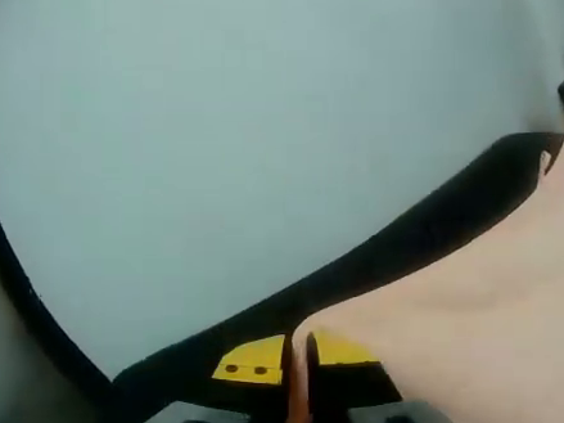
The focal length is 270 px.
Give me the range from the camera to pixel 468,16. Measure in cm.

around 47.9 cm

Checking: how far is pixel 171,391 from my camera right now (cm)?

around 34.1 cm

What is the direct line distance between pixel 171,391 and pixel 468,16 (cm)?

around 110.0 cm

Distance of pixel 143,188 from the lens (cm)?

around 41.9 cm

